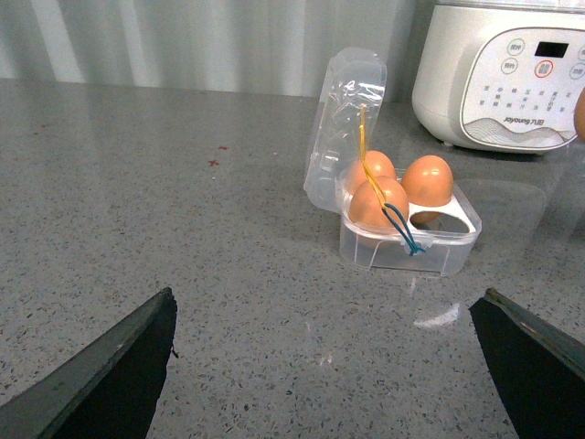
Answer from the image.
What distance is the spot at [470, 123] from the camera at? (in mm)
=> 443
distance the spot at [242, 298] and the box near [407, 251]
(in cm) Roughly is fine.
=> 12
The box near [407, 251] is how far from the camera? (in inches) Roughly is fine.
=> 10
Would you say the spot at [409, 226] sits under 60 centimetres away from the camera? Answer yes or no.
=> Yes
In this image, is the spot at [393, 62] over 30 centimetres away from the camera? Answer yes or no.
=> Yes
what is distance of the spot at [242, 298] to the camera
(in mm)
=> 237
